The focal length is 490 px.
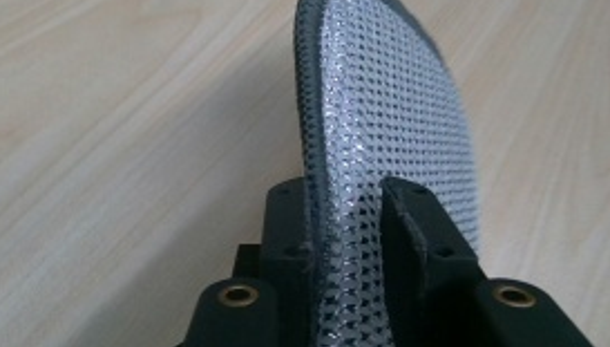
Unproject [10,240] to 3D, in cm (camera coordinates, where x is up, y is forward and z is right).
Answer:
(-1.8, 13.1, -8.1)

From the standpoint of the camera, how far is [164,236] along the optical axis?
142 millimetres

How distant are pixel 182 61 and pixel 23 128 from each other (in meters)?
0.06

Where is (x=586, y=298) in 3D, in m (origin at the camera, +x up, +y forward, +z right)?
(-0.045, 0.171, 0.100)

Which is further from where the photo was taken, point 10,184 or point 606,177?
point 606,177

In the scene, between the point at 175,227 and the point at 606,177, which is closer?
the point at 175,227

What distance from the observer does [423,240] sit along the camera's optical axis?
0.08 meters

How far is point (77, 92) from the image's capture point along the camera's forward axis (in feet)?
0.52

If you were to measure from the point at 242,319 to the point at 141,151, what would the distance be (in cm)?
10.4

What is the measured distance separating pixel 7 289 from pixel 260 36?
122mm

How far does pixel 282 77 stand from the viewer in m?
0.18

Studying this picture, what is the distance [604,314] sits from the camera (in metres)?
0.17

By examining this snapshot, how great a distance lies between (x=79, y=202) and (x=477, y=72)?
168mm

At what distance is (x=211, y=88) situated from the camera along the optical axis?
0.566 feet

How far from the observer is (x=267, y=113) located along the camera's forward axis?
173 millimetres

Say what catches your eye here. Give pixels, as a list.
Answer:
- sponge (389, 130)

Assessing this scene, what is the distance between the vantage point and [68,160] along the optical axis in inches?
5.74

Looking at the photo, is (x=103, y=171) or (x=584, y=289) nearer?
(x=103, y=171)
